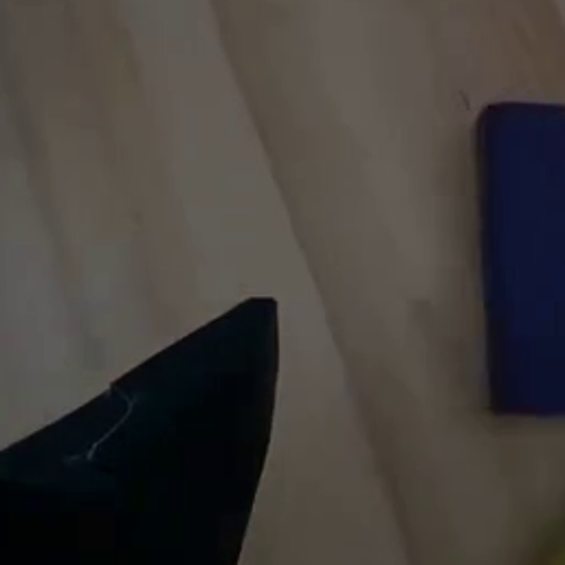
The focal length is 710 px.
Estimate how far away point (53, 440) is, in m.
0.063
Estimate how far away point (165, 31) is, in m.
0.191
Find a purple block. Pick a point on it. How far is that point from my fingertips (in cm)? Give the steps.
Where the fingertips would meet: at (434, 331), depth: about 10.9 cm
Purple block: at (539, 256), depth: about 16.6 cm
Ahead = object depth - fingertip depth = 16.6 - 10.9 = 5.7 cm
Right of the fingertips: about 3.0 cm
Down from the fingertips: about -0.8 cm
Total distance = sqrt(ahead^2 + right^2 + down^2) = sqrt(5.7^2 + 3.0^2 + (-0.8)^2) = 6.5 cm
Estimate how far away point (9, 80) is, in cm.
18.4
